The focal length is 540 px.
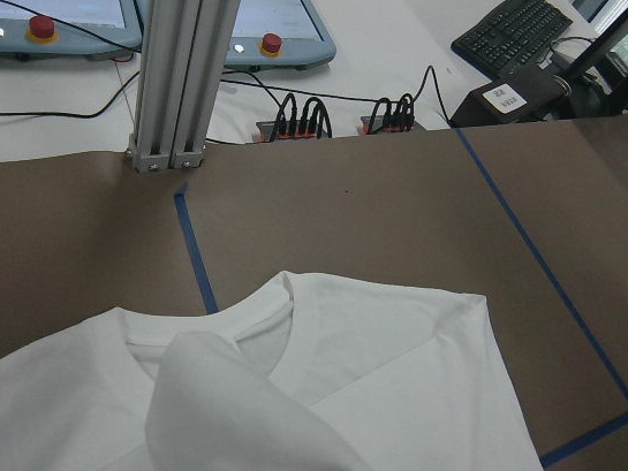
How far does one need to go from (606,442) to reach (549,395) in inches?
2.70

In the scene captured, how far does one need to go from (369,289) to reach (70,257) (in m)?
0.27

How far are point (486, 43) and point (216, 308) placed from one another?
2.760 ft

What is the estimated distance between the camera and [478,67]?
1008 mm

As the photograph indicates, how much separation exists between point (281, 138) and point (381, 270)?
0.26 m

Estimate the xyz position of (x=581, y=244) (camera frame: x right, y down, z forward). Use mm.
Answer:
(339, 12, 678)

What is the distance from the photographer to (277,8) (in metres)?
0.88

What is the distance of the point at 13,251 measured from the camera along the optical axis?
1.431 ft

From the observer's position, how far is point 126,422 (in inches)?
15.42

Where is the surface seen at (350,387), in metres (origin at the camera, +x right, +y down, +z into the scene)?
(0.032, 0.131, 0.464)

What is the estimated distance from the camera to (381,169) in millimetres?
637

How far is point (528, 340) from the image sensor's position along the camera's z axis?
561 millimetres

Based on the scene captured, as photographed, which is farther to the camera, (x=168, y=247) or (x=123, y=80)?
(x=123, y=80)

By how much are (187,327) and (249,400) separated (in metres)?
0.22

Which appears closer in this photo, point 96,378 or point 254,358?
point 96,378

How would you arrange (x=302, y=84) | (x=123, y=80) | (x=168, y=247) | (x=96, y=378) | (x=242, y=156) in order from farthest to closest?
1. (x=302, y=84)
2. (x=123, y=80)
3. (x=242, y=156)
4. (x=168, y=247)
5. (x=96, y=378)

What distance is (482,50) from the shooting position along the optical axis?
102.1 centimetres

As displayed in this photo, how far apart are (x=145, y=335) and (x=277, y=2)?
655mm

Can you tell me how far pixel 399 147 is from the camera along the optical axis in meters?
0.67

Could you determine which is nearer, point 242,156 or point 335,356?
point 335,356

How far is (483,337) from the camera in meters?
0.54

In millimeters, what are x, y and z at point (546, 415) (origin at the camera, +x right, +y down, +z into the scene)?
(223, 173, 514)

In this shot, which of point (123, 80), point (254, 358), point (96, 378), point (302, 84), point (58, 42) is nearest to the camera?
point (96, 378)
